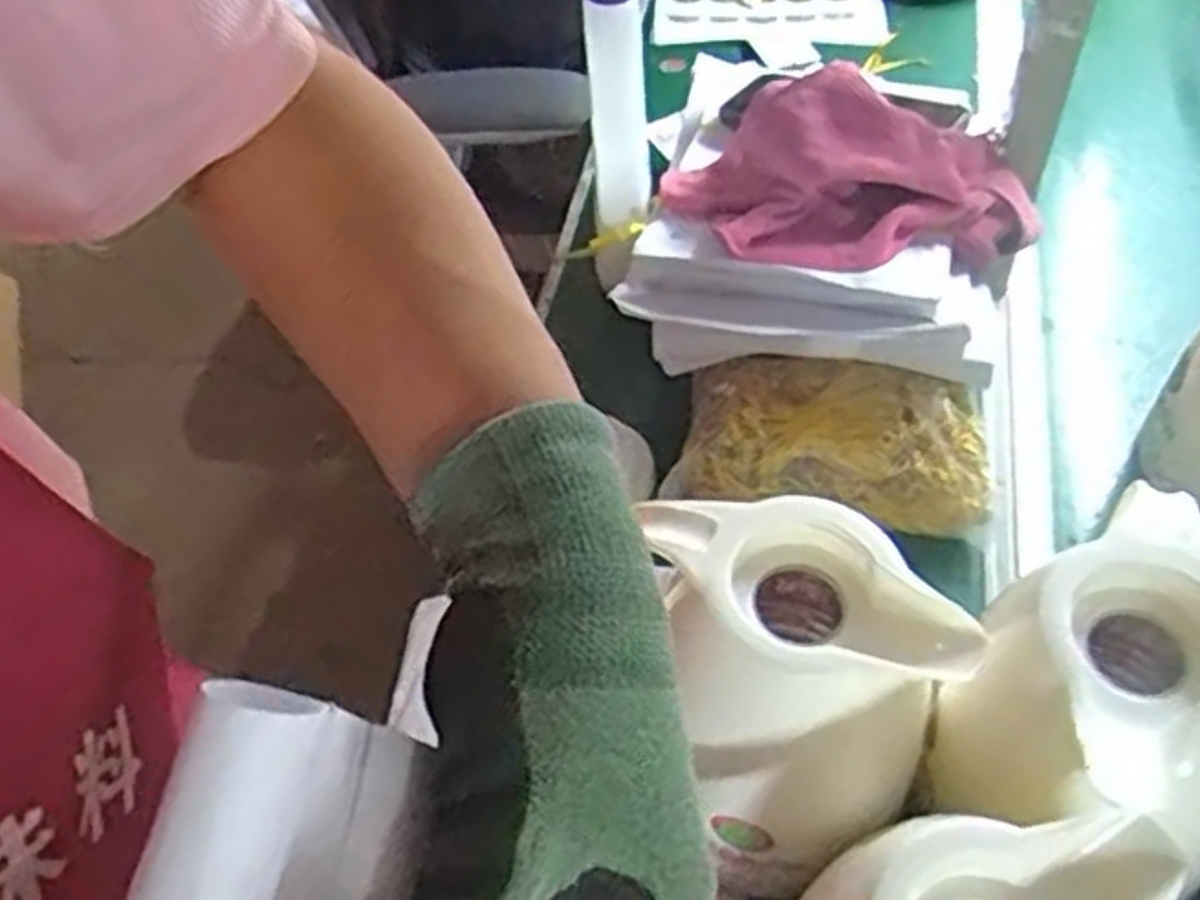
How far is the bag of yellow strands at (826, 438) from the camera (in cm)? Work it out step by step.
Edge pixels: (689, 417), (989, 466)
Real size ~ 19.1 cm
Size in pixels = sqrt((989 - 689)**2 + (466 - 417)**2) = 304 px
Focal length ~ 1120 px
Distance = focal length * real size / size in pixels = 1120 * 19.1 / 304 = 70.4 cm
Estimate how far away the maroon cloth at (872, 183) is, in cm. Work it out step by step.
Edge pixels: (658, 197), (1036, 209)
Real size ~ 23.8 cm
Size in pixels = sqrt((1036 - 658)**2 + (209 - 197)**2) = 378 px
Distance = focal length * real size / size in pixels = 1120 * 23.8 / 378 = 70.5 cm
